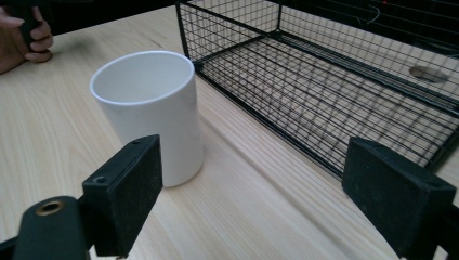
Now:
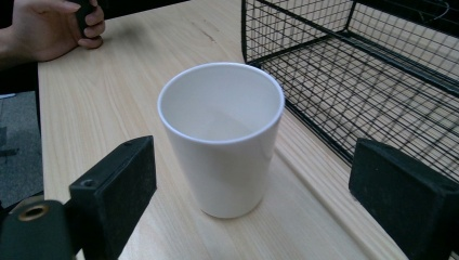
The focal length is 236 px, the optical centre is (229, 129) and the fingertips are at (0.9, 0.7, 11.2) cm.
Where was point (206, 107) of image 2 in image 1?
[141, 92]
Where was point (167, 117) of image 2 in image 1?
[101, 97]
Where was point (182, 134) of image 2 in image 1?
[120, 107]
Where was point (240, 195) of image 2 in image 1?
[181, 165]
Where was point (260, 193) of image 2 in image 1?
[199, 162]
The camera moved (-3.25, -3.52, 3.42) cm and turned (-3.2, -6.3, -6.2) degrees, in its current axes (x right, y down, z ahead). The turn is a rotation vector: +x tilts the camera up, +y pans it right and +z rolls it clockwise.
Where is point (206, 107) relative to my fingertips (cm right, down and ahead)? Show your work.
Same point in image 1: (141, 92)
Lens distortion: small
With the camera's turn undone = (141, 92) rotated by (3.2, 6.3, 6.2) degrees = (174, 72)
Shift in y = 72 - 107 = -35 px
Pixels from centre = 72 - 129 = -57 px
Depth = (focal length * move down - pixels from centre * move ahead) / shift = (236 * (-3.52) - (-57) * 3.42) / (-35) = (-830.72 - (-194.94)) / (-35) = -635.78 / (-35) = 18.2 cm
Right of the camera = (x - centre x) * depth / focal length = (206 - 229) * 18.2 / 236 = -1.8 cm
Down from the camera = (y - centre y) * depth / focal length = (107 - 129) * 18.2 / 236 = -1.7 cm
From the fingertips = (right, down, depth) - fingertips = (-1.8, -1.7, 18.2) - (0.9, 0.7, 11.2) = (-2.7, -2.4, 7.0) cm
Between the fingers? no
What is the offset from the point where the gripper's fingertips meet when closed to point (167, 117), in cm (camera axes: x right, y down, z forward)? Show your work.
Same point in image 1: (101, 97)
Lens distortion: small
With the camera's turn undone = (101, 97) rotated by (3.2, 6.3, 6.2) degrees = (136, 74)
Shift in y = 74 - 117 = -43 px
Pixels from centre = 74 - 129 = -55 px
Depth = (focal length * move down - pixels from centre * move ahead) / shift = (236 * (-3.52) - (-55) * 3.42) / (-43) = (-830.72 - (-188.1)) / (-43) = -642.62 / (-43) = 14.9 cm
Right of the camera = (x - centre x) * depth / focal length = (167 - 229) * 14.9 / 236 = -3.9 cm
Down from the camera = (y - centre y) * depth / focal length = (117 - 129) * 14.9 / 236 = -0.8 cm
From the fingertips = (right, down, depth) - fingertips = (-3.9, -0.8, 14.9) - (0.9, 0.7, 11.2) = (-4.8, -1.5, 3.7) cm
Between the fingers? no
